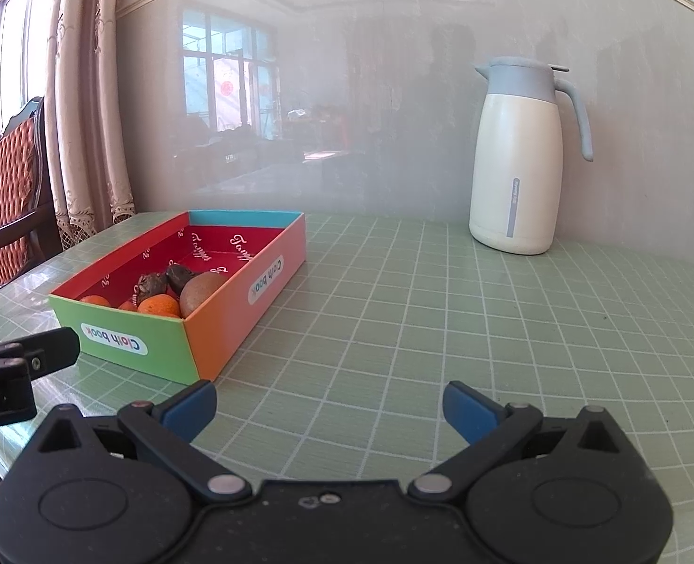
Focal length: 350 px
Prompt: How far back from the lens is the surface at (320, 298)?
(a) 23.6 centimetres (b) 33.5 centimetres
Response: (b) 33.5 centimetres

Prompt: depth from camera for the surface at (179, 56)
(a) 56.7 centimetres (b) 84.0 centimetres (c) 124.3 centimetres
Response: (a) 56.7 centimetres

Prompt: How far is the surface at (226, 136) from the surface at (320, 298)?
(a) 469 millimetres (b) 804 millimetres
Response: (a) 469 millimetres

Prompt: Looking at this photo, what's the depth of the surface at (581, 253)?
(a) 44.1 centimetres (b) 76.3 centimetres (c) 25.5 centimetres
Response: (a) 44.1 centimetres

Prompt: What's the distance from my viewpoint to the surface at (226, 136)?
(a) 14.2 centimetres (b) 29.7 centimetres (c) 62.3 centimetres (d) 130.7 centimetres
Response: (c) 62.3 centimetres

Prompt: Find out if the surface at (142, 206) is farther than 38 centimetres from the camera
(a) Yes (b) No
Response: (a) Yes

